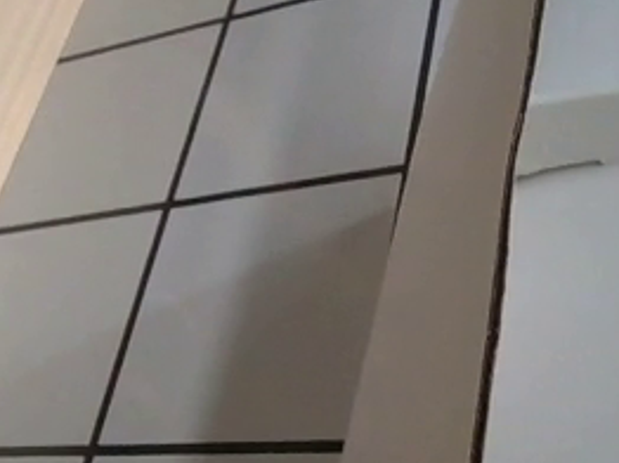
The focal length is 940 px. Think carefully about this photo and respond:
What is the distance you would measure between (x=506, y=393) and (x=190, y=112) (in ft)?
0.647

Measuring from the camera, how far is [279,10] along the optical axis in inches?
15.86

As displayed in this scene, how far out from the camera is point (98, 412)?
32.0 cm

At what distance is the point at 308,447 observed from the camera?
27.1 centimetres

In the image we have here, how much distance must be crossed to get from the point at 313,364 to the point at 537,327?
7.1cm

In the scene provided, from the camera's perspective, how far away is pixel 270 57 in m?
0.388

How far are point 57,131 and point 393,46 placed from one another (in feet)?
0.534

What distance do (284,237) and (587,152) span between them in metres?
0.108

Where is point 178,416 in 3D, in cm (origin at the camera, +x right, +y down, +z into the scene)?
(-4.2, 6.0, 30.1)

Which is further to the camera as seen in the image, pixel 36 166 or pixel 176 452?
pixel 36 166

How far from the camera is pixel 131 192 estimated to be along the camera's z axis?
1.244 feet

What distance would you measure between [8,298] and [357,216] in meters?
0.152

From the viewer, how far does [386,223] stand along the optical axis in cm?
30.7

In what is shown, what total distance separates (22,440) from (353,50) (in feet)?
0.616

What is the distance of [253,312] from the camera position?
1.024 ft

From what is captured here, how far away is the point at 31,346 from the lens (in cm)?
35.5

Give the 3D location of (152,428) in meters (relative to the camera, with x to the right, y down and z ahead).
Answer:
(-0.051, 0.064, 0.304)

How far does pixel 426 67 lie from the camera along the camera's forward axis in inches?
13.44

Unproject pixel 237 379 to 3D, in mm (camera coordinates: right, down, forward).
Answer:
(-23, 47, 299)
